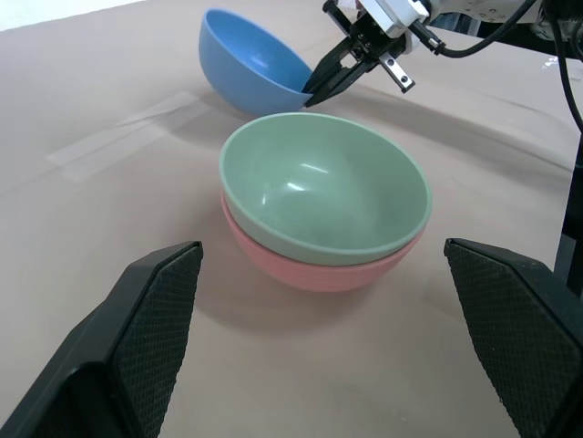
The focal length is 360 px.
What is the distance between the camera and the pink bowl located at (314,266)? Its depth is about 7.6in.
